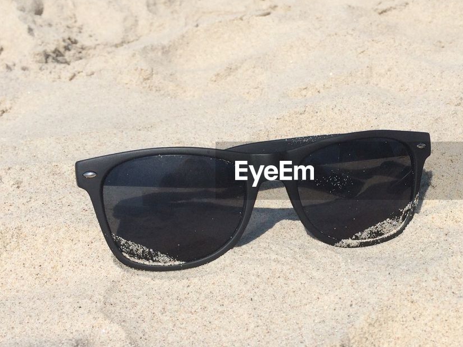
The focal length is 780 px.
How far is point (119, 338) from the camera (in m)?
0.278
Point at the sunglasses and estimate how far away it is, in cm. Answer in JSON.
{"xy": [231, 179], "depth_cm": 32.0}
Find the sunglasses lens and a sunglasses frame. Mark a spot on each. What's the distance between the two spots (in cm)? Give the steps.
Sunglasses lens: pixel (172, 207), depth: about 32.1 cm
Sunglasses frame: pixel (251, 194), depth: about 32.3 cm
Offset in the image plane: about 3.3 cm
Depth offset = 32.3 - 32.1 = 0.2 cm
Distance = sqrt(offset in the image plane^2 + depth offset^2) = sqrt(3.3^2 + 0.2^2) = 3.3 cm
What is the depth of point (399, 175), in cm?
32.8
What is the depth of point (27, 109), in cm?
41.4
